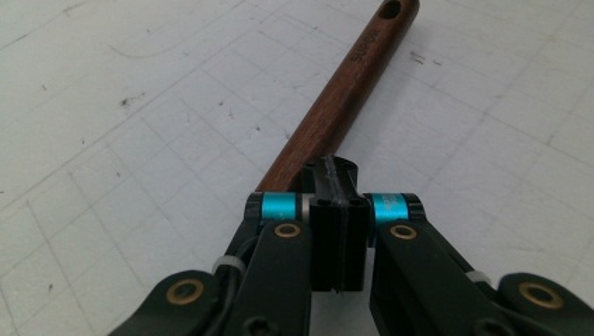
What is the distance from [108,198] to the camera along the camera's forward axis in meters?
0.13

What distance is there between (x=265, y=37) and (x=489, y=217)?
0.14 meters

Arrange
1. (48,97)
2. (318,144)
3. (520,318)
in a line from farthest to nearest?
(48,97), (318,144), (520,318)

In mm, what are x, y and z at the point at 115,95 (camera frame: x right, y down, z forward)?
(-95, -38, 158)

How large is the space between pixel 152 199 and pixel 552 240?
0.14m

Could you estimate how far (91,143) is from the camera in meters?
0.14

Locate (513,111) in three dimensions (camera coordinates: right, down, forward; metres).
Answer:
(0.088, -0.023, 0.123)

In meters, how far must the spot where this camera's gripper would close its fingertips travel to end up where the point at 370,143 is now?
0.03

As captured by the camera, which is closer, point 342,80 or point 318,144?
point 318,144

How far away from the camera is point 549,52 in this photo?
0.14 meters

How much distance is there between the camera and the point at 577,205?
0.331ft

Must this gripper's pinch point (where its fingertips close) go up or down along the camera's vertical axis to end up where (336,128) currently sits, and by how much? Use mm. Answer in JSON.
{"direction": "up", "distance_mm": 23}

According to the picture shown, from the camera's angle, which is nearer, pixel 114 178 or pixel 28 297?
pixel 28 297

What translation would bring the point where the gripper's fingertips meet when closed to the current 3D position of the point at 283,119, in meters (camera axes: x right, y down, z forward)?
(-0.016, -0.029, 0.022)

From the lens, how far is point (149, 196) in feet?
0.41

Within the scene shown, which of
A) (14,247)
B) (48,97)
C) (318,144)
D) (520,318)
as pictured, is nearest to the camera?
(520,318)

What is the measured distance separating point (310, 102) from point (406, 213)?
0.08m

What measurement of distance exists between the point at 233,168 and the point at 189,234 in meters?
0.03

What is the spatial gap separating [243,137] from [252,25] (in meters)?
0.08

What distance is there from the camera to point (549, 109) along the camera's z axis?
0.397 ft

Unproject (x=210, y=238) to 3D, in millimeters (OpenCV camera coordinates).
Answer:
(-32, 26, 111)

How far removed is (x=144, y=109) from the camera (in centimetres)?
15.0

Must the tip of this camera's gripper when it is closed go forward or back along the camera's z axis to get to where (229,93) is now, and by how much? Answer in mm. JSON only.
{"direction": "forward", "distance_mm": 35}

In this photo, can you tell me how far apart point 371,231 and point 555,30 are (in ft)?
0.48

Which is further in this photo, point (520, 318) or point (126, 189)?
point (126, 189)

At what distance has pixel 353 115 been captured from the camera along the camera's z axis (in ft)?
0.40

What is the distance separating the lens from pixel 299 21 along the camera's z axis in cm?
17.0
